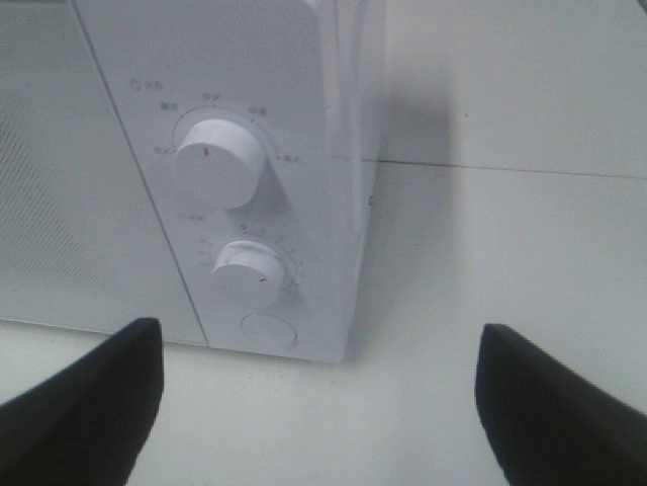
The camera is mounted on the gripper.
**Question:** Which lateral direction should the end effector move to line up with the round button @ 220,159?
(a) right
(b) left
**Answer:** (b)

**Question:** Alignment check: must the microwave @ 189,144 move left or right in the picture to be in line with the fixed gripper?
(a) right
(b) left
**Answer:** (a)

